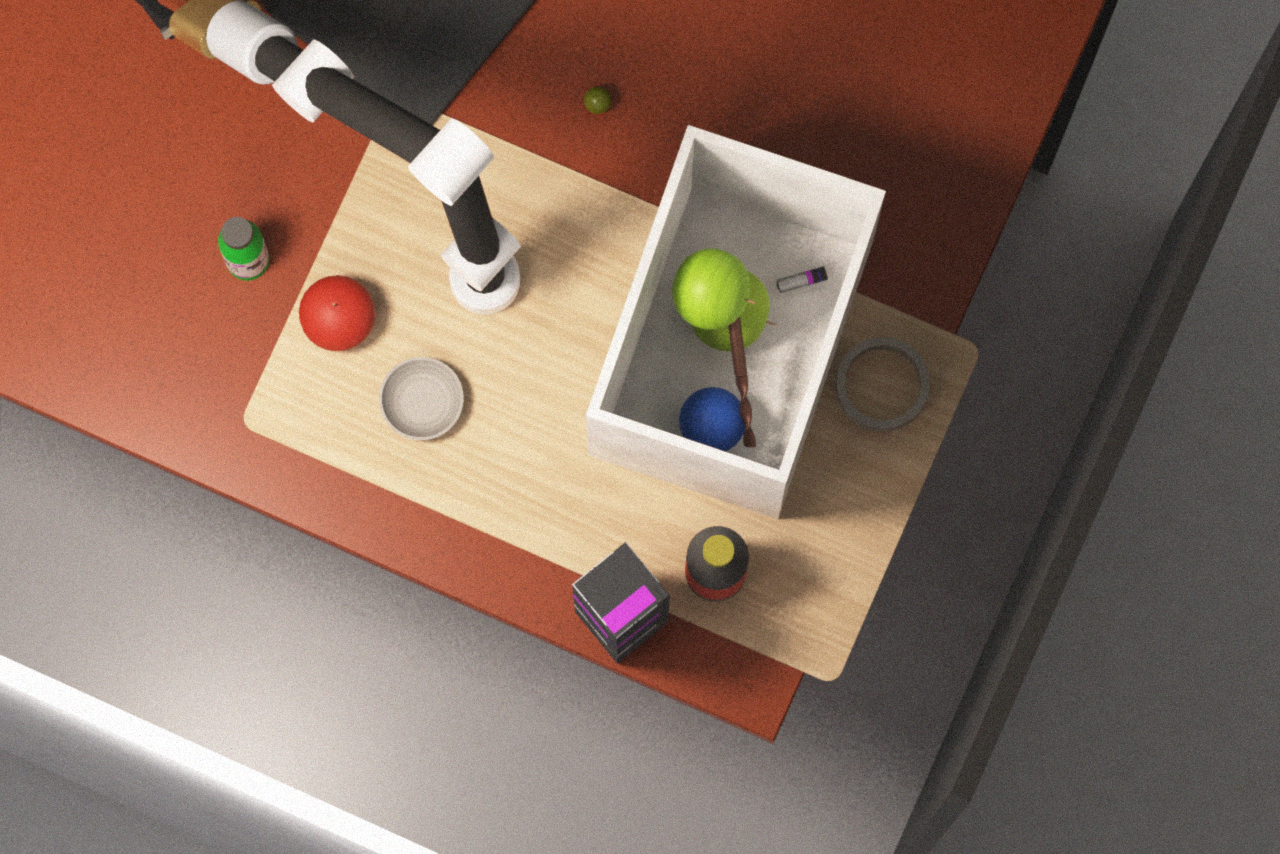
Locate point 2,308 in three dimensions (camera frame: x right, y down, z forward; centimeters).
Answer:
(-64.1, -11.9, 439.9)

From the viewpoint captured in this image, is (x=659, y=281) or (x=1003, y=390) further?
(x=1003, y=390)

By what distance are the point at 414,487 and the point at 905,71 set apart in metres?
0.654

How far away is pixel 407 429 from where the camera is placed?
14.320ft

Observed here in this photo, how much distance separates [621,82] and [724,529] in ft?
1.632

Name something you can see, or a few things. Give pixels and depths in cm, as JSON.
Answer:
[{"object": "ball", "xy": [712, 418], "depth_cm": 430.8}]

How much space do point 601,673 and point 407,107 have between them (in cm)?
103.0

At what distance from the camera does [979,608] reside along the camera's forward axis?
206.29 inches

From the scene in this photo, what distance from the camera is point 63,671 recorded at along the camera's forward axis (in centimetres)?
522.4

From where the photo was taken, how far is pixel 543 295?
4.400 metres

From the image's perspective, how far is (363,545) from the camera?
435.8 centimetres

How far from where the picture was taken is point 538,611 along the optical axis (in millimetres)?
4346

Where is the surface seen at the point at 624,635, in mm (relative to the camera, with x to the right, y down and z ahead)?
(-15, 199, 4168)

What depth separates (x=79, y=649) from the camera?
5.228 metres

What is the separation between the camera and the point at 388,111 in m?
4.033

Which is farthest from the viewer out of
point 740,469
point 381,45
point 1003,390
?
point 1003,390

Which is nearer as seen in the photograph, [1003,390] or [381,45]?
[381,45]

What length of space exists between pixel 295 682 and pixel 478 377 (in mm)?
942
